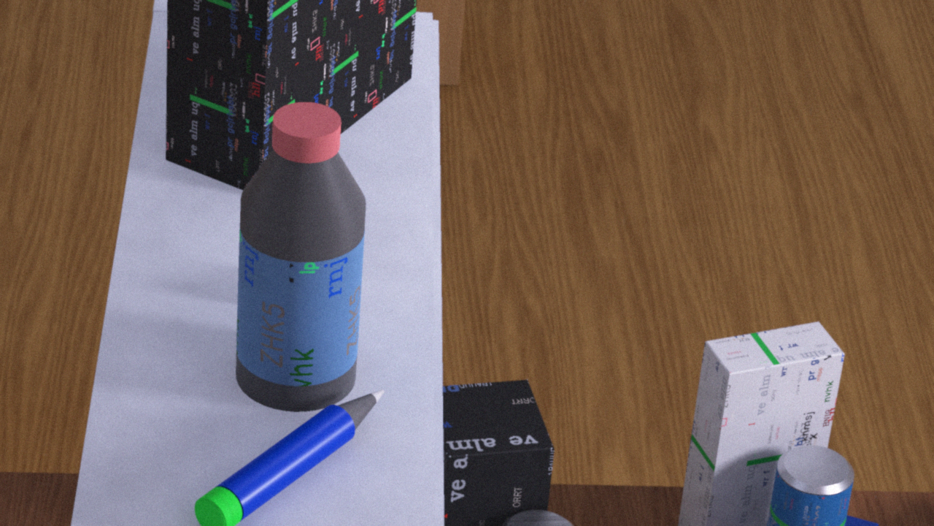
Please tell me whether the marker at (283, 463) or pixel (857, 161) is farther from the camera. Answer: Pixel (857, 161)
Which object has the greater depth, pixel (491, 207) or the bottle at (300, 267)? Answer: Pixel (491, 207)
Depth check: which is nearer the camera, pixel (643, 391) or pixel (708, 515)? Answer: Pixel (708, 515)
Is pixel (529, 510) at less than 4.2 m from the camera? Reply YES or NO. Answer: YES
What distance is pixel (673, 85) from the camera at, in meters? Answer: ~4.06 m
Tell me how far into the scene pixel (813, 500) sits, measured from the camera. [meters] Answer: ~1.88 m
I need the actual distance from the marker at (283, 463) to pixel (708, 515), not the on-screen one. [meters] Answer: ~0.79 m
